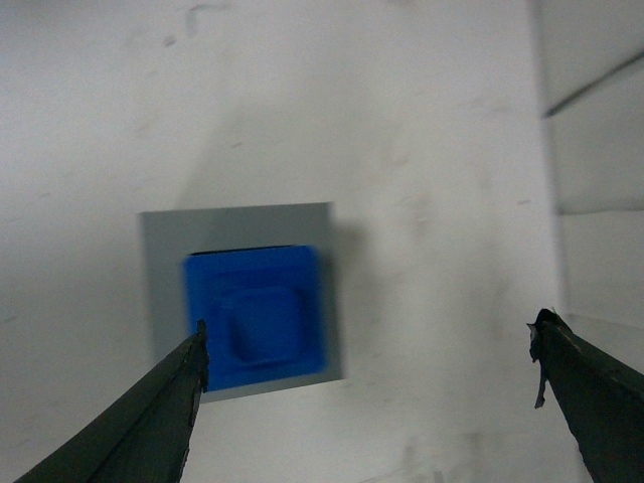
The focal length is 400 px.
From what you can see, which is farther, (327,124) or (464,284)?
(464,284)

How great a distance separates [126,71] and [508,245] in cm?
30.2

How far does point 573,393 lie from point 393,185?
0.22 metres

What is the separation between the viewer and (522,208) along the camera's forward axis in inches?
12.81

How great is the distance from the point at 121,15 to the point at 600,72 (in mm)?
318

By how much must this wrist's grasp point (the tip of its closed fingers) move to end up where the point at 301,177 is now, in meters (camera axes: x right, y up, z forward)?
(-0.022, 0.070, 0.177)

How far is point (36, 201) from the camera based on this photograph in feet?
0.77

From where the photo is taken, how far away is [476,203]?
31.4 centimetres

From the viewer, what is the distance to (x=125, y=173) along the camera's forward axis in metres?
0.25

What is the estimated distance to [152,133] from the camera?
25.2 centimetres

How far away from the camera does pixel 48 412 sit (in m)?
0.23

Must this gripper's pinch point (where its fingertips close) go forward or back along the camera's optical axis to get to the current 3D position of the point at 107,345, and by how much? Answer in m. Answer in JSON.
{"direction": "forward", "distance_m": 0.140}

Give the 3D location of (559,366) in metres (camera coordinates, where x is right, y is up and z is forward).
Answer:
(0.055, -0.028, 0.091)

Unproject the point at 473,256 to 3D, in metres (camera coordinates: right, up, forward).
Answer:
(0.118, -0.008, 0.313)

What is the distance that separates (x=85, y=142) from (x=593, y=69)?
13.39 inches

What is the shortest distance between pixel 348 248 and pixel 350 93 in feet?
0.37

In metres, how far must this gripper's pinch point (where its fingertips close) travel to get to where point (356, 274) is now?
0.19

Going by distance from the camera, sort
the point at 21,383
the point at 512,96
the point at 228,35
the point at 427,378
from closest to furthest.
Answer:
the point at 21,383 < the point at 228,35 < the point at 427,378 < the point at 512,96

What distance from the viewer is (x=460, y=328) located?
0.31m

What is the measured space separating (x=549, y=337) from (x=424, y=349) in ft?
0.70

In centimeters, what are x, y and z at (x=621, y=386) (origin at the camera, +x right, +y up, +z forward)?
(5.6, -2.6, 7.5)

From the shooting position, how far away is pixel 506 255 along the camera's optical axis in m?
0.32

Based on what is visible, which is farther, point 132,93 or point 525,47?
point 525,47

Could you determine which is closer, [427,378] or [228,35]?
[228,35]

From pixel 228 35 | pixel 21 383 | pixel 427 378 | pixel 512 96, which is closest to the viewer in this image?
pixel 21 383

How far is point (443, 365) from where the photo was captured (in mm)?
305

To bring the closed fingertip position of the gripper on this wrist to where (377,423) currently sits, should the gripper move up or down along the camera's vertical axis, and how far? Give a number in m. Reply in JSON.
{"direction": "down", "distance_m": 0.107}
